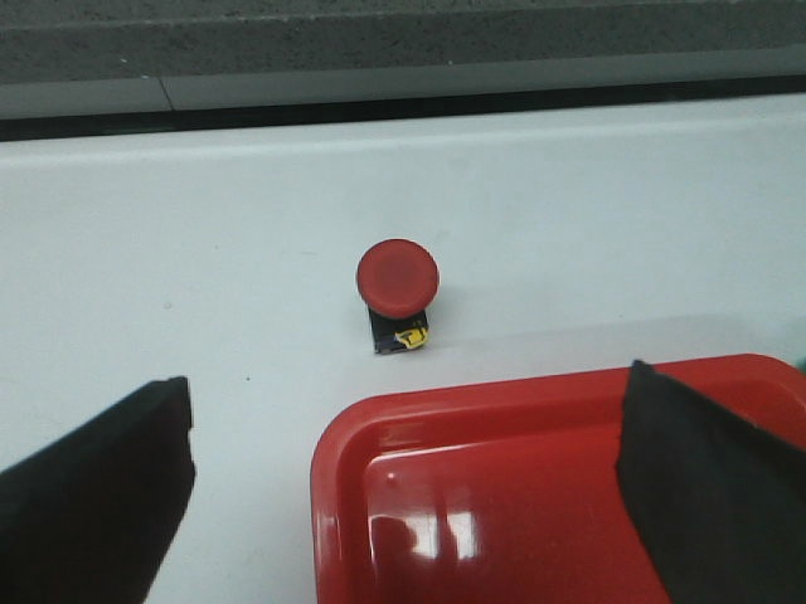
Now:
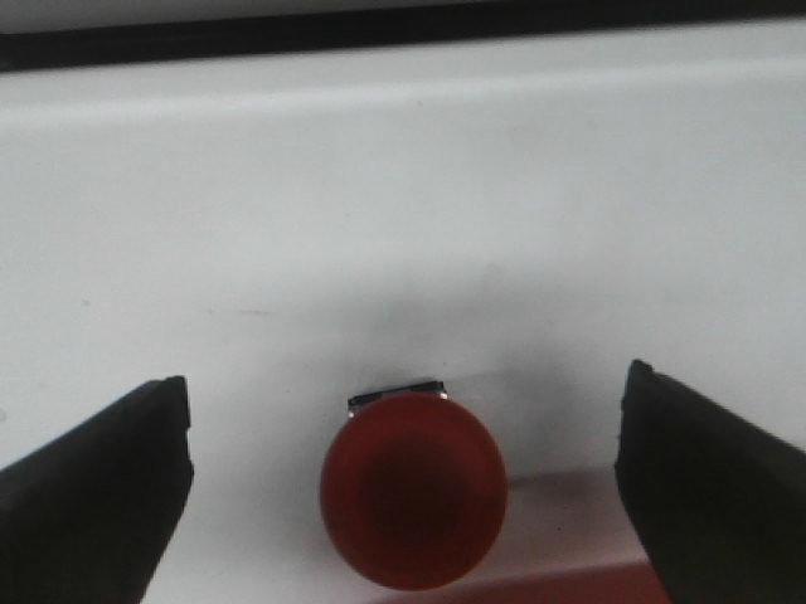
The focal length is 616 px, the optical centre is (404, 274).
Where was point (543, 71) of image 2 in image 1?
[469, 132]
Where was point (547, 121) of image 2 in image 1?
[471, 157]
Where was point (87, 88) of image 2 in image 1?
[217, 140]
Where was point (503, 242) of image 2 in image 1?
[448, 218]
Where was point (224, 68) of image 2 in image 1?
[293, 130]
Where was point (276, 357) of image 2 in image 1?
[320, 276]
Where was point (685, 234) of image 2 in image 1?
[550, 215]
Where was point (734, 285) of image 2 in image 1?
[578, 240]
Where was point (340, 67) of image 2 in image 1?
[357, 129]
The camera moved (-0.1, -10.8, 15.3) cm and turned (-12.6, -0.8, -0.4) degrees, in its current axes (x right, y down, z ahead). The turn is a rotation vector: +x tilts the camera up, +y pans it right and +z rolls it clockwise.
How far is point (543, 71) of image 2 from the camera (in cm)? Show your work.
In image 1: (469, 132)
Lens distortion: small
With the camera's turn undone = (469, 132) rotated by (12.6, 0.8, 0.4) degrees = (485, -21)
Shift in y = -21 − 71 = -92 px
Pixels from centre = -21 − 274 = -295 px
Depth = (focal length × move down − pixels from centre × move ahead) ÷ shift = (616 × (-10.8) − (-295) × 15.3) ÷ (-92) = (-6652.8 − (-4513.5)) ÷ (-92) = -2139.3 ÷ (-92) = 23.3 cm
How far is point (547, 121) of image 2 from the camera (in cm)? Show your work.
In image 1: (471, 157)
Lens distortion: small
With the camera's turn undone = (471, 157) rotated by (12.6, 0.8, 0.4) degrees = (486, 8)
Shift in y = 8 − 121 = -113 px
Pixels from centre = 8 − 274 = -266 px
Depth = (focal length × move down − pixels from centre × move ahead) ÷ shift = (616 × (-10.8) − (-266) × 15.3) ÷ (-113) = (-6652.8 − (-4069.8)) ÷ (-113) = -2583 ÷ (-113) = 22.9 cm
